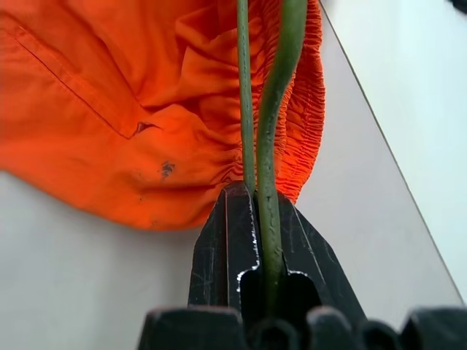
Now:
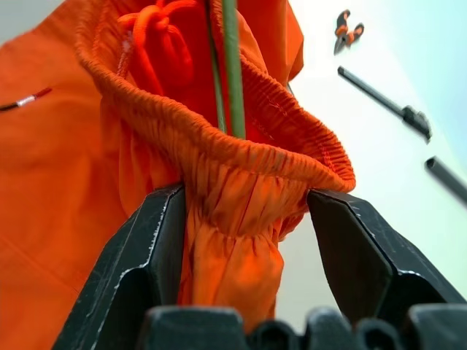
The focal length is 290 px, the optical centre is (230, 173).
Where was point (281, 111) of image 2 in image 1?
moved
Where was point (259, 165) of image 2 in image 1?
moved
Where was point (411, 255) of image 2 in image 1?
on the gripper
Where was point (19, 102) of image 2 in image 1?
out of view
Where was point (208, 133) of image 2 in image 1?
moved
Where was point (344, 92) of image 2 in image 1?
out of view
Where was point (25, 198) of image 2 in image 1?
[19, 109]
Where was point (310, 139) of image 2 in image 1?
moved
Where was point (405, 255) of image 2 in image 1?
on the gripper
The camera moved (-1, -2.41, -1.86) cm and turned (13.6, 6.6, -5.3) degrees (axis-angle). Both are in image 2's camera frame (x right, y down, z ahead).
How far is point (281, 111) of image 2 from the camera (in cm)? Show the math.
Match in image 1: it moved, so can't triangulate
Depth by eye ≈ 12.2 cm
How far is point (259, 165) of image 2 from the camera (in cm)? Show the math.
Match in image 1: it moved, so can't triangulate
Depth by eye ≈ 8.4 cm
